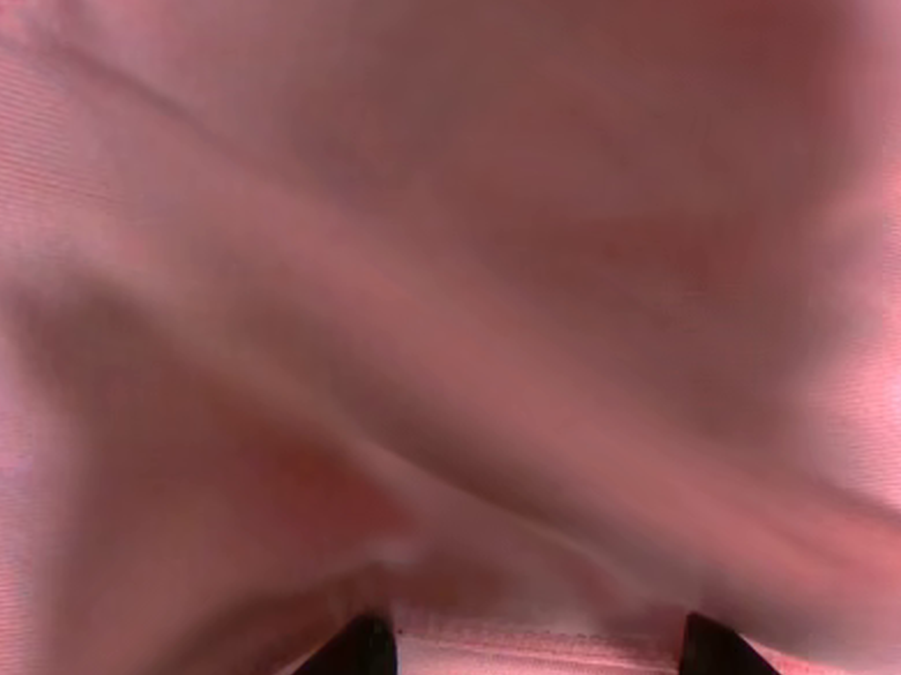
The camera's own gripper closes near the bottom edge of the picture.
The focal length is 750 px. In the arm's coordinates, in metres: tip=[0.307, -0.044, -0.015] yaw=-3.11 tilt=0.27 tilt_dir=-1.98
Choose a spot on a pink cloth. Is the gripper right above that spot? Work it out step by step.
Pink cloth: at (541, 306)
Where the gripper would land: (510, 642)
Gap right in the picture: about 0.003 m
Gap up in the picture: about 0.044 m
Picture right, in the arm's axes = (cos(yaw), sin(yaw)) = (cos(-3.11), sin(-3.11)) = (-1.000, -0.032)
Picture up, in the arm's axes = (-sin(yaw), cos(yaw)) = (0.032, -1.000)
Move = gap right * picture right + gap up * picture up = 0.003 * (-1.000, -0.032) + 0.044 * (0.032, -1.000) = (-0.002, -0.044) m
New position = tip + move = (0.307, -0.044) + (-0.002, -0.044) = (0.305, -0.088) m
Distance to move = sqrt((-0.002)^2 + (-0.044)^2) = 0.044 m
Lined up (within 0.02 m)? 0.044 >= 0.02, so no
